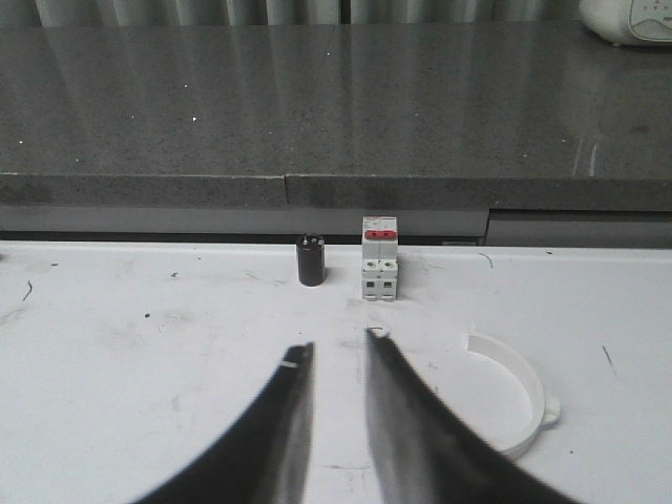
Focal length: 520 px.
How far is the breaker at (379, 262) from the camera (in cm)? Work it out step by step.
Real size ~ 8.4 cm
Edges: (379, 216), (379, 298)
Size in the image = 298 - 216 = 82 px
Distance from the camera = focal length * real size / size in the image = 520 * 8.4 / 82 = 53.3 cm
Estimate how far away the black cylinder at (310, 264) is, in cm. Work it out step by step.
Real size ~ 5.7 cm
Edges: (310, 234), (310, 286)
Size in the image = 286 - 234 = 52 px
Distance from the camera = focal length * real size / size in the image = 520 * 5.7 / 52 = 57.0 cm
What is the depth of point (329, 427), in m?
0.419
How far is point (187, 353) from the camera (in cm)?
48.6
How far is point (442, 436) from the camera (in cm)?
7.6
